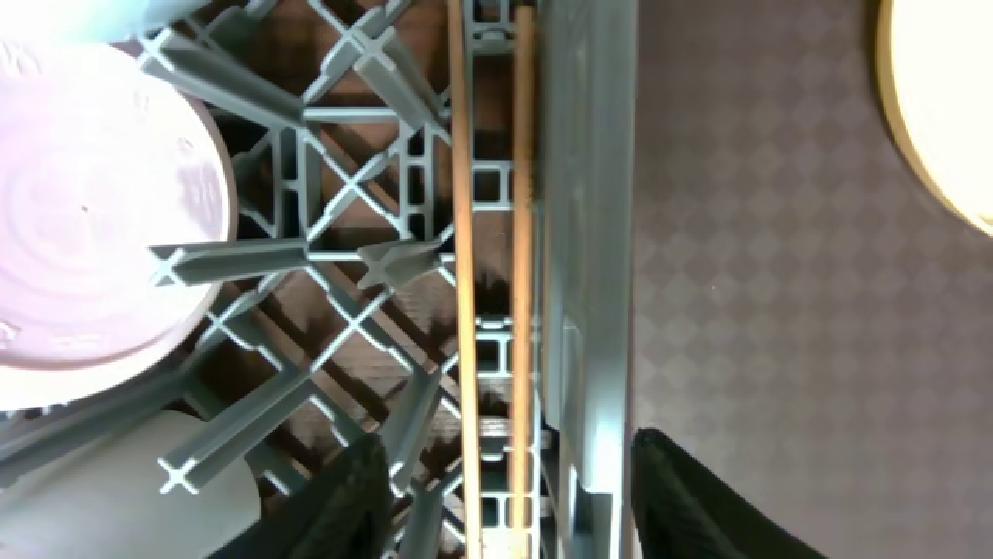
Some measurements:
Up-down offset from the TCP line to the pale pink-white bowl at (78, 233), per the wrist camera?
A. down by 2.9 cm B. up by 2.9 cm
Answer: B.
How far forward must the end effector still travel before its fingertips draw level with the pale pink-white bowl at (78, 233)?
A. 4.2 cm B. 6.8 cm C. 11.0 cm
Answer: A.
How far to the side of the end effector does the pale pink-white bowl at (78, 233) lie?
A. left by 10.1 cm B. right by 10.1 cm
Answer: A.
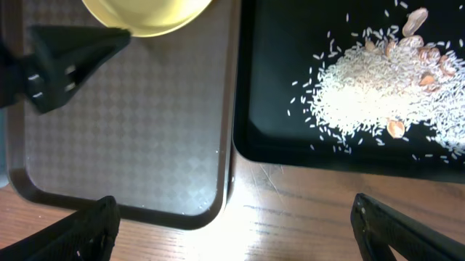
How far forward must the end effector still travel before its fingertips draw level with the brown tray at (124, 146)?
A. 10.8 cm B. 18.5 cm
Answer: B.
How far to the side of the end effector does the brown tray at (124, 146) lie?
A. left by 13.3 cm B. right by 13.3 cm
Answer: A.
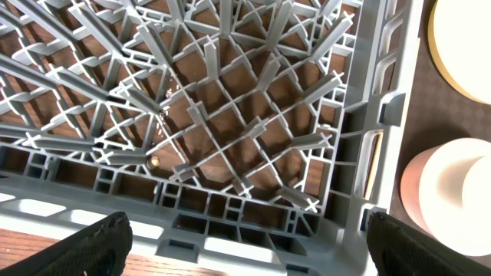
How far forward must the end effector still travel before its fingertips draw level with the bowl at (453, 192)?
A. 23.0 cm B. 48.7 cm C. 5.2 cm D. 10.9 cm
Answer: D.
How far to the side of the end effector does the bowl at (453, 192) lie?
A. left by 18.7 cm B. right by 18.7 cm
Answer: B.
